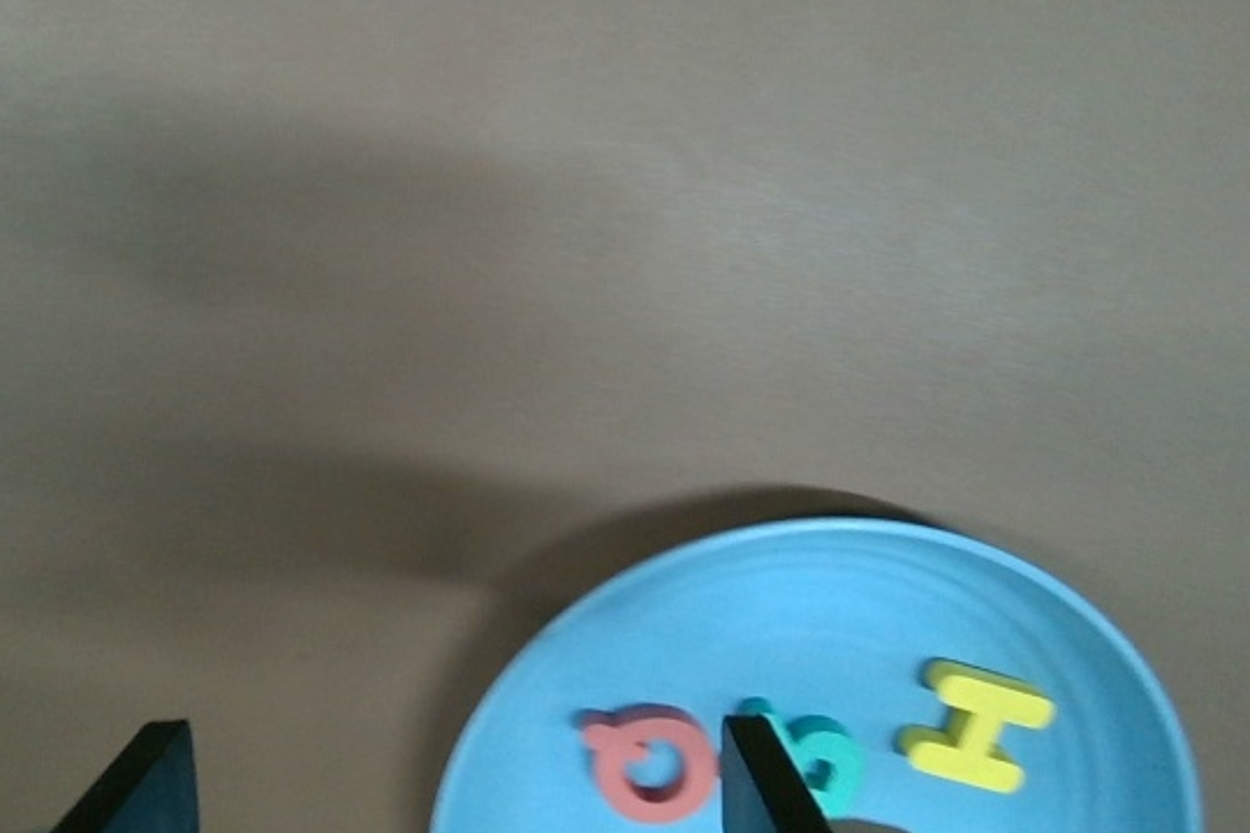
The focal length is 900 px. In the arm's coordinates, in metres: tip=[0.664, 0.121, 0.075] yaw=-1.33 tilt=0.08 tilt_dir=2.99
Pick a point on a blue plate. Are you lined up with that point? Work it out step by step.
Blue plate: pixel (815, 618)
Going straight down, the gripper lands at: (484, 572)
Offset right in the picture ≈ 0.088 m
Offset up in the picture ≈ -0.012 m
Picture right, in the arm's axes = (cos(yaw), sin(yaw)) = (cos(-1.33), sin(-1.33)) = (0.238, -0.971)
Picture up, in the arm's axes = (-sin(yaw), cos(yaw)) = (0.971, 0.238)
Move = offset right · picture right + offset up · picture up = 0.088 · (0.238, -0.971) + (-0.012) · (0.971, 0.238) = (0.009, -0.088) m
Target = tip + move = (0.664, 0.121) + (0.009, -0.088) = (0.673, 0.033) m
Distance to move = √(0.009² + (-0.088)²) = 0.088 m
Lined up (within 0.02 m)? 0.088 ≥ 0.02, so no
